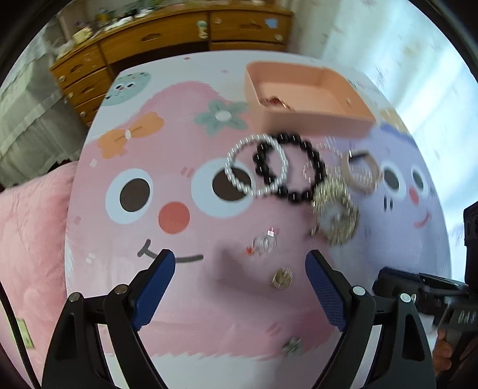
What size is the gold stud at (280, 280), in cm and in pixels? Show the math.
Physical span ≈ 2.2 cm
Edge pixels: (276, 288), (289, 268)
Apparent span = √((289 − 276)² + (288 − 268)²) = 24 px
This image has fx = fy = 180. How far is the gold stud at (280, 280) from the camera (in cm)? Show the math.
Depth = focal length × physical span / apparent span = 180 × 2.2 / 24 = 16.5 cm
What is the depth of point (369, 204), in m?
0.19
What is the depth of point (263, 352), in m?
0.14
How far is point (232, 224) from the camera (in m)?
0.18
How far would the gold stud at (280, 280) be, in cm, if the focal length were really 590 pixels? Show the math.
Depth = focal length × physical span / apparent span = 590 × 2.2 / 24 = 54.1 cm
